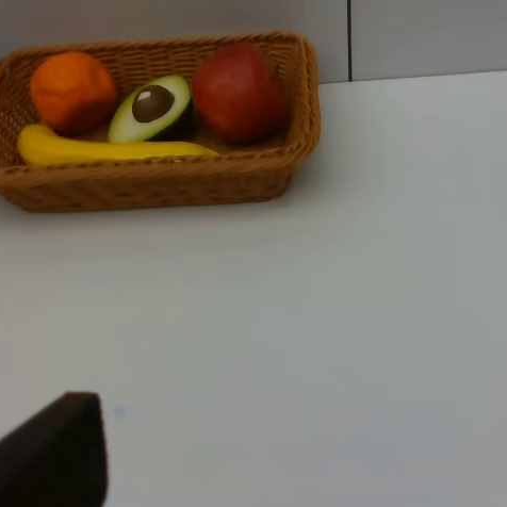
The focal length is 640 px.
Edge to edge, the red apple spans 68 mm.
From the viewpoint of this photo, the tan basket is 487 mm away.
